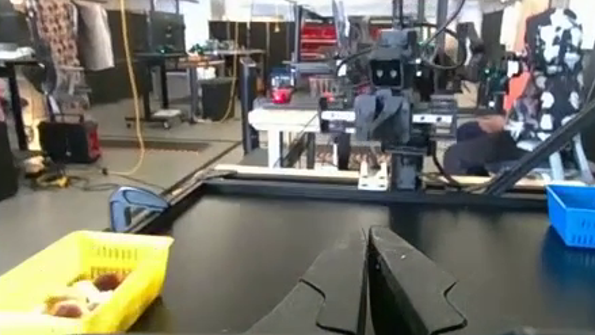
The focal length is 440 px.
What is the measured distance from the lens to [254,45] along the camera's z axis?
444.7 centimetres

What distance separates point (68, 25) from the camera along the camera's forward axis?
4255mm

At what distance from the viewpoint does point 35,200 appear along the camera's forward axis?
3197 mm

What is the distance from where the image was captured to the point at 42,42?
409.6 centimetres

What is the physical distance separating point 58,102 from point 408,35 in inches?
171.19

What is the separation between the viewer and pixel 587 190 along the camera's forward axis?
607mm

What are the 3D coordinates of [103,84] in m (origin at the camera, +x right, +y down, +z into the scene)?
(-2.049, -0.878, 4.822)

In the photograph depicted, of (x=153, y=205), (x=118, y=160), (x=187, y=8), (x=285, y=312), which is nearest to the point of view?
(x=285, y=312)

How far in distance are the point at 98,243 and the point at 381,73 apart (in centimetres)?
38.8

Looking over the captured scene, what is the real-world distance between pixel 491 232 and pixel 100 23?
458.7 cm

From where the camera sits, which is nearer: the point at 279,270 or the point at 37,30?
the point at 279,270

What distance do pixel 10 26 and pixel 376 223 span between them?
14.640 feet

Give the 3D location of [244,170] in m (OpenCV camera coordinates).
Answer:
(-0.102, 0.006, 0.873)

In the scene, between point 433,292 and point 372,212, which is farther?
point 372,212

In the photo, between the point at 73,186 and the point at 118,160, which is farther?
the point at 118,160

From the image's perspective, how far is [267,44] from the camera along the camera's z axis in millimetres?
4293

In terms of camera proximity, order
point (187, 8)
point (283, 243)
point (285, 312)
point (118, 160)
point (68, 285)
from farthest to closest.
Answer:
1. point (187, 8)
2. point (118, 160)
3. point (283, 243)
4. point (68, 285)
5. point (285, 312)

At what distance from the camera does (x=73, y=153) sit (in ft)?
12.973

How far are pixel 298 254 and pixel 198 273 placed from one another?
12.0cm

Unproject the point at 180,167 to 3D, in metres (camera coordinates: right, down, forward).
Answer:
(-0.996, 0.001, 3.873)

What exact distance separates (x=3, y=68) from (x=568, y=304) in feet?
14.886

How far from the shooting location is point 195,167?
12.696 feet

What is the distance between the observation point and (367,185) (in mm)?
745
